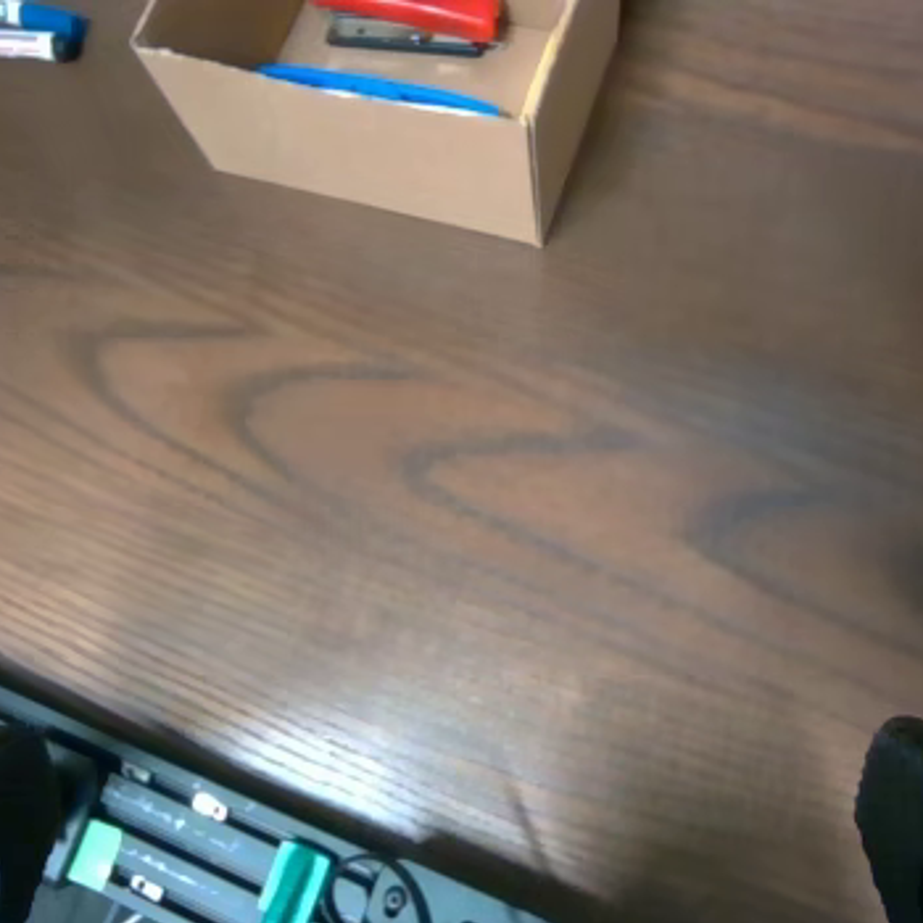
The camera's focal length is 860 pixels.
* **the box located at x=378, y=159 left-right relation to gripper:** left
* **up-down alignment to the box, tool frame:** 3.7 cm up
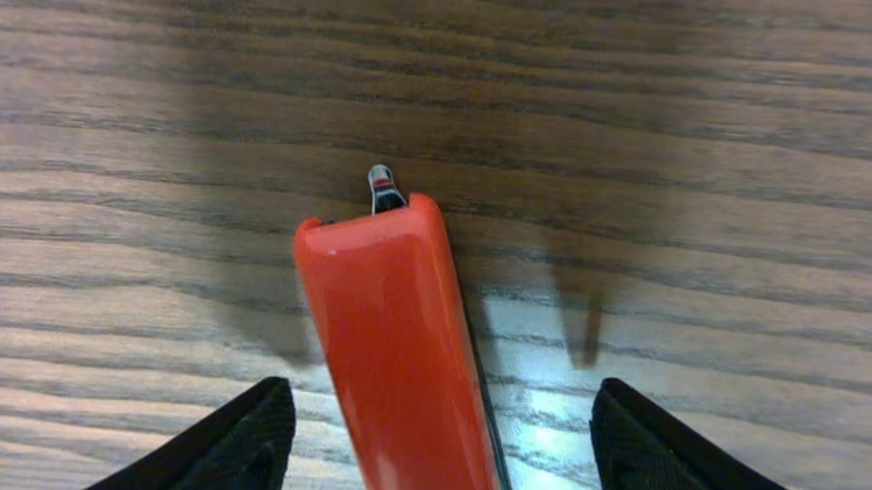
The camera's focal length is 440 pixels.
* **up-down alignment to the red marker located at x=395, y=339, tool frame:** 2.7 cm up
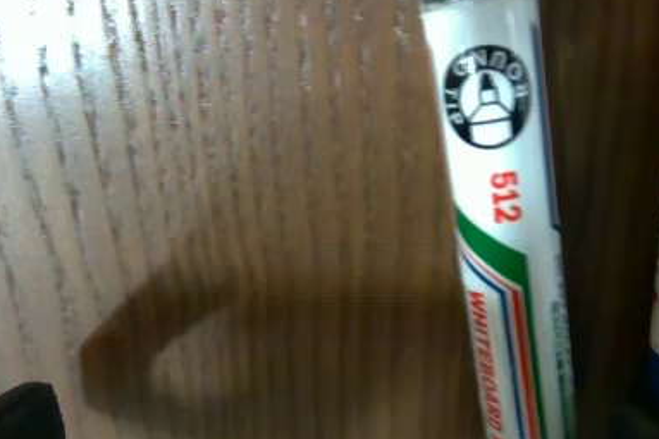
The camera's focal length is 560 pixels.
* **up-down alignment to the white whiteboard marker located at x=503, y=252, tool frame:** 3.3 cm up
